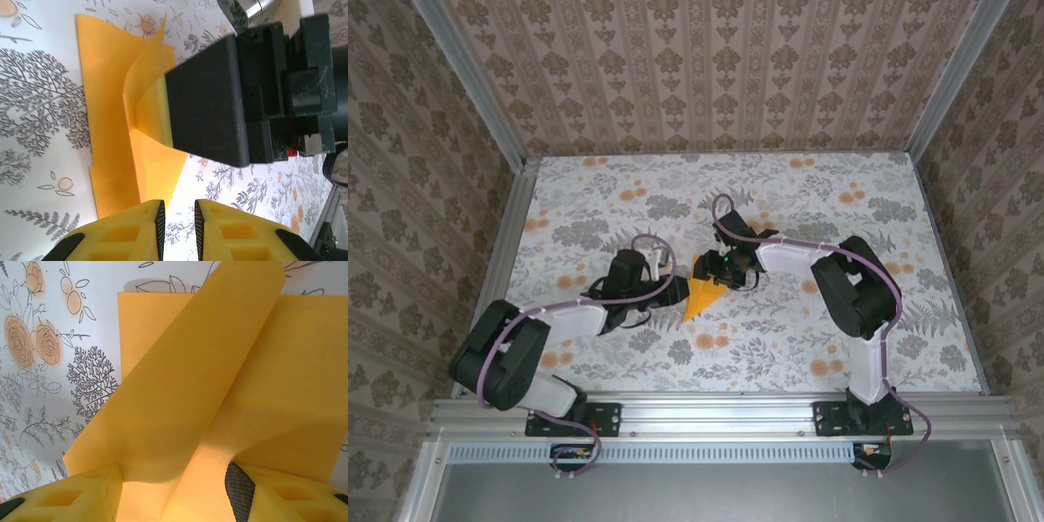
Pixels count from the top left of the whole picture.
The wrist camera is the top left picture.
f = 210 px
forward distance from the jaw tips along the tool axis to the paper at pixel (x=111, y=108) (cm)	7.1
the paper at pixel (x=111, y=108) up/down offset (gripper frame) (cm; use signs: + is up)	2.1
the paper at pixel (x=111, y=108) lateral position vs fingertips (cm; use signs: + is left)	4.7
